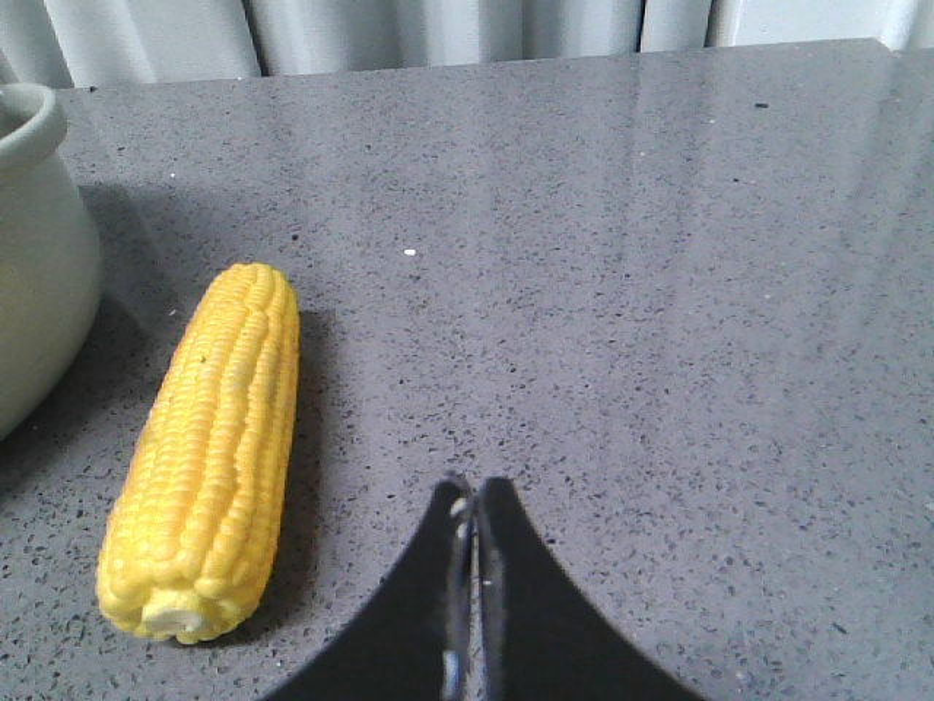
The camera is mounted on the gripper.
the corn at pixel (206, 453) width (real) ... 48 millimeters
